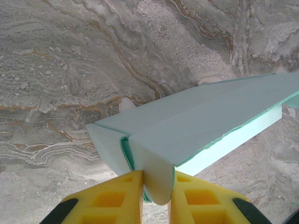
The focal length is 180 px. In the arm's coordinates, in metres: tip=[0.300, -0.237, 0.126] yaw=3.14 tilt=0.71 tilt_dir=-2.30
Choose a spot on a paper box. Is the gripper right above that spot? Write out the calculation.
Paper box: pixel (201, 121)
Spot straight below the gripper: (154, 181)
Offset right in the picture ≈ 0.031 m
Offset up in the picture ≈ 0.030 m
Picture right, in the arm's axes = (cos(yaw), sin(yaw)) = (cos(3.14), sin(3.14)) = (-1.000, 0.002)
Picture up, in the arm's axes = (-sin(yaw), cos(yaw)) = (-0.002, -1.000)
Move = offset right × picture right + offset up × picture up = 0.031 × (-1.000, 0.002) + 0.030 × (-0.002, -1.000) = (-0.031, -0.030) m
New position = tip + move = (0.300, -0.237) + (-0.031, -0.030) = (0.269, -0.267) m
Length of the move = √((-0.031)² + (-0.030)²) = 0.043 m
Lined up (within 0.02 m)? 0.043 ≥ 0.02, so no
